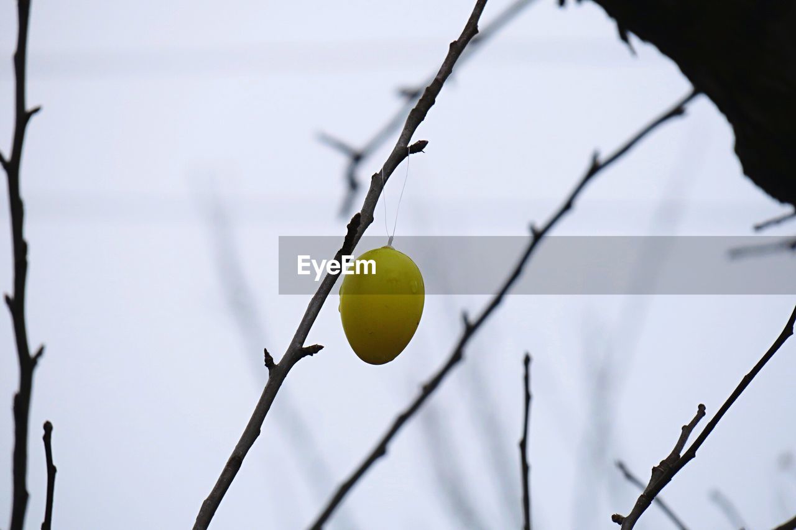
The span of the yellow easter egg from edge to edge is 47 millimeters.
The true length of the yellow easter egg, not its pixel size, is 67 millimeters.
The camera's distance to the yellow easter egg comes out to 606 millimeters.
